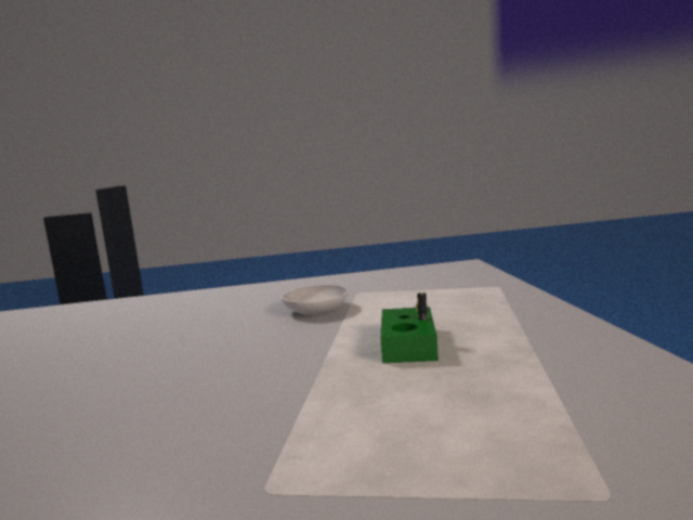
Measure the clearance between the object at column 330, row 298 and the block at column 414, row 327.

Around 4.2 inches

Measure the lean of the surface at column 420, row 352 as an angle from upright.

Around 0°

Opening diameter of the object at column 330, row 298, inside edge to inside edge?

Around 4.0 inches

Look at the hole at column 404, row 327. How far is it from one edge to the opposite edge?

Around 1.3 inches

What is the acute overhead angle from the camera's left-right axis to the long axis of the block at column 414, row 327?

Around 85°

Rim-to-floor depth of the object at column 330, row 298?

Around 1.0 inches

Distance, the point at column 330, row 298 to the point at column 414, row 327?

Around 10.1 inches

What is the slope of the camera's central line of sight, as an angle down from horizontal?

Around 11°

